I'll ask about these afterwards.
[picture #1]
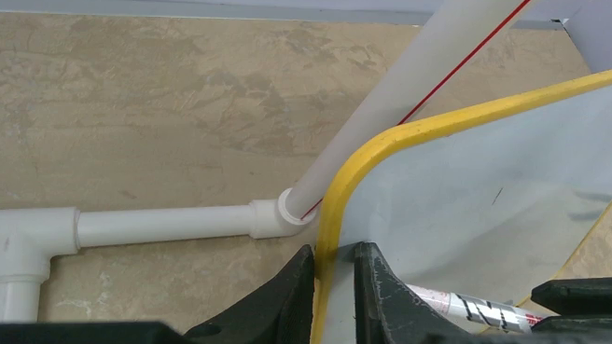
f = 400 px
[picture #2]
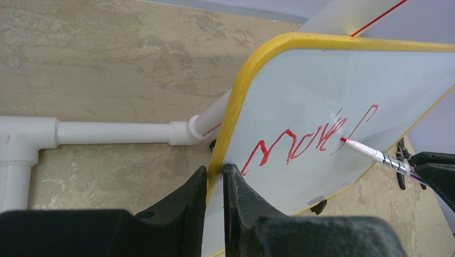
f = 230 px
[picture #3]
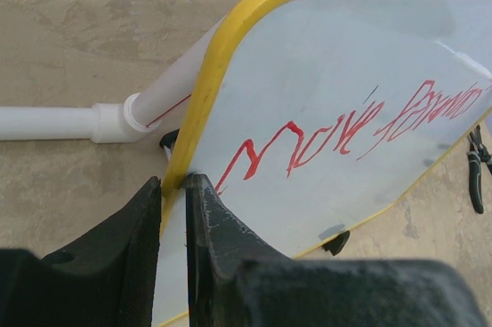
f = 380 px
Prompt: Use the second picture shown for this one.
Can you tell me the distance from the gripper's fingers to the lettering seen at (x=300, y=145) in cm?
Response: approx 7.4 centimetres

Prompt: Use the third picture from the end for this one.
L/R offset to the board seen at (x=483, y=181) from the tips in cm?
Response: Maybe 6.3 centimetres right.

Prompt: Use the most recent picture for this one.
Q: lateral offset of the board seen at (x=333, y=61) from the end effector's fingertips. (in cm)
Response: It's 5.9 centimetres right.

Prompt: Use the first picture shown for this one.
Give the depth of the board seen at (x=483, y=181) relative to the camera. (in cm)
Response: Close to 18.1 centimetres.

